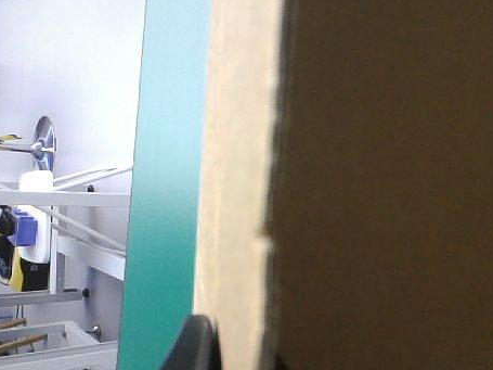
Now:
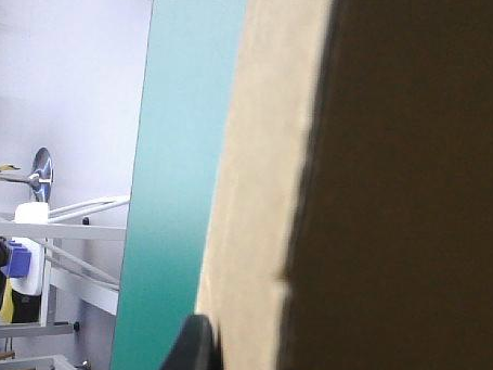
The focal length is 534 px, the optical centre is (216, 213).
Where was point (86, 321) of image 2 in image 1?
[94, 287]
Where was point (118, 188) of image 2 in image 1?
[121, 155]
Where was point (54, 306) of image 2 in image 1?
[63, 273]
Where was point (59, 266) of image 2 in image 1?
[65, 233]
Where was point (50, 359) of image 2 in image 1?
[61, 325]
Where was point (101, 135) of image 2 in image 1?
[102, 101]
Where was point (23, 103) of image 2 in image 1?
[22, 71]
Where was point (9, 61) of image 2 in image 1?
[5, 28]
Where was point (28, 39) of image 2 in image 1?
[24, 4]
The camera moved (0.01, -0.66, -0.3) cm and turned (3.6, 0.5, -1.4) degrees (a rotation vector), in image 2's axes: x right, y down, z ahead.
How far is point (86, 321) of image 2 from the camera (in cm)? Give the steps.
Match in image 1: (94, 287)
Lens distortion: small
Without the rotation = (94, 287) rotated by (-3.6, -0.5, 1.4) degrees = (86, 319)
Shift in y = 319 − 321 = -2 px, too small to triangulate
Estimated depth ≈ 244.5 cm
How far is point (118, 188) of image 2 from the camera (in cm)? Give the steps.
Match in image 1: (121, 155)
Lens distortion: small
Without the rotation = (121, 155) rotated by (-3.6, -0.5, 1.4) degrees = (118, 186)
Shift in y = 186 − 188 = -2 px, too small to triangulate
Estimated depth ≈ 247.9 cm
